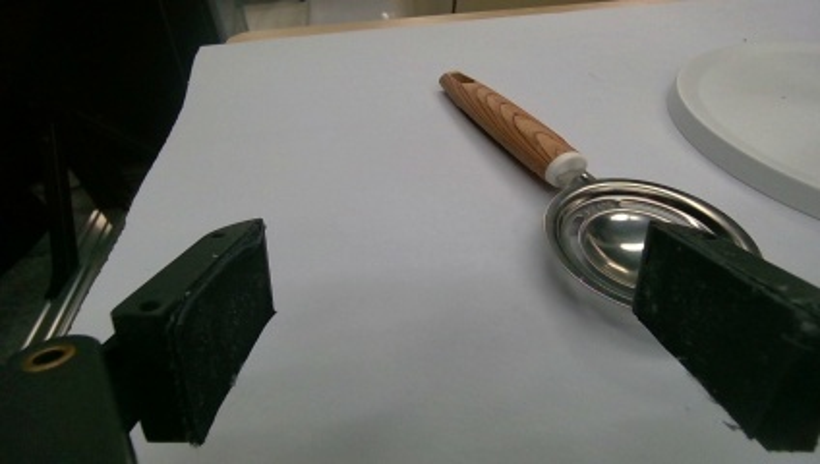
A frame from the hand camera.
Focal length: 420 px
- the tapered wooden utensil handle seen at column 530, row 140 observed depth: 19.6 centimetres
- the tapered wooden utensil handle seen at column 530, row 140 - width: 1.9 centimetres
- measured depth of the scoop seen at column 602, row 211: 16.5 centimetres
